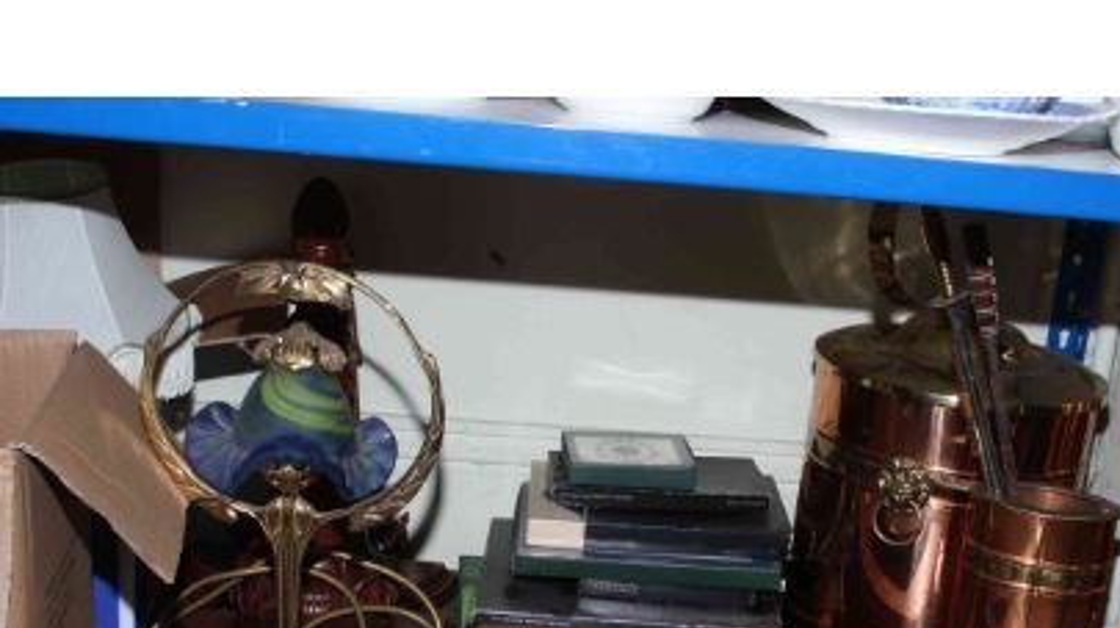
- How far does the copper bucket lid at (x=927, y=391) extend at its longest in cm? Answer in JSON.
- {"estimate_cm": 26}
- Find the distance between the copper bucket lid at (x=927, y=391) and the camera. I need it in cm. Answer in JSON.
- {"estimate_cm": 203}
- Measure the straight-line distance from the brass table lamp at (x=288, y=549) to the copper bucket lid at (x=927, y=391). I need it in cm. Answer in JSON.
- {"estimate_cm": 57}
